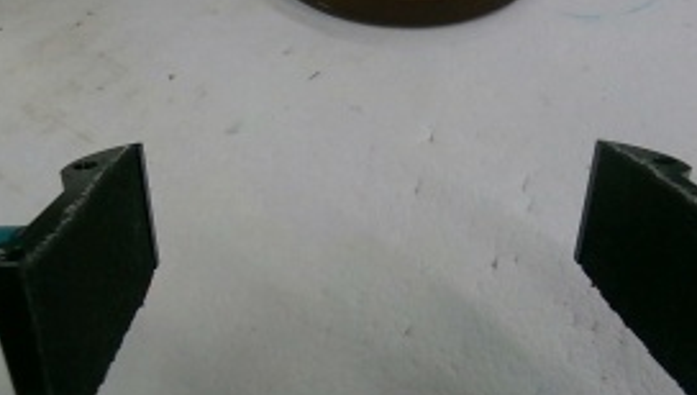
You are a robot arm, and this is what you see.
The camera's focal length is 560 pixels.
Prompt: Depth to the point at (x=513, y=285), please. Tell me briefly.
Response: Around 5.2 in.

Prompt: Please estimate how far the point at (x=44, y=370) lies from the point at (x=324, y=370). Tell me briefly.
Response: roughly 2.5 in

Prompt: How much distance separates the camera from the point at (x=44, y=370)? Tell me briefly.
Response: About 2.6 in.

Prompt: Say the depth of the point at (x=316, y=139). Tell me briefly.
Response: Estimated at 6.2 in.

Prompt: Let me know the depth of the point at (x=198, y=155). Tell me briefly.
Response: Roughly 6.0 in.

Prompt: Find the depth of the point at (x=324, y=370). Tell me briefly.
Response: Maybe 4.6 in.

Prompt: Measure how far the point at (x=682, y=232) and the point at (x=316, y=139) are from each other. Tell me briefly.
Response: They're about 3.8 in apart.

